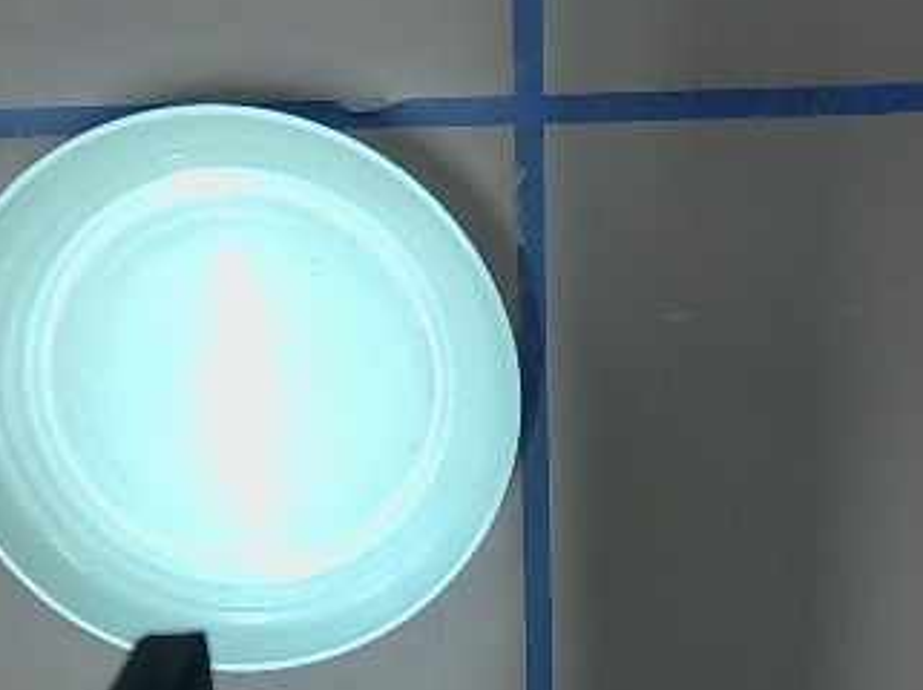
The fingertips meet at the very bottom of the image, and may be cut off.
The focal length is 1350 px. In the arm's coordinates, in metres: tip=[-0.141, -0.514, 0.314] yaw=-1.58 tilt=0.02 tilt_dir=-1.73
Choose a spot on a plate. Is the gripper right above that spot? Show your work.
Plate: at (228, 372)
Going straight down, the gripper lands at: (555, 265)
Gap right in the picture ≈ -0.114 m
Gap up in the picture ≈ -0.035 m
Picture right, in the arm's axes = (cos(yaw), sin(yaw)) = (cos(-1.58), sin(-1.58)) = (-0.009, -1.000)
Picture up, in the arm's axes = (-sin(yaw), cos(yaw)) = (1.000, -0.009)
Move = gap right × picture right + gap up × picture up = -0.114 × (-0.009, -1.000) + (-0.035) × (1.000, -0.009) = (-0.034, 0.114) m
Target = tip + move = (-0.141, -0.514) + (-0.034, 0.114) = (-0.175, -0.400) m
Distance to move = √((-0.034)² + 0.114²) = 0.119 m
Lined up (within 0.02 m)? 0.119 ≥ 0.02, so no
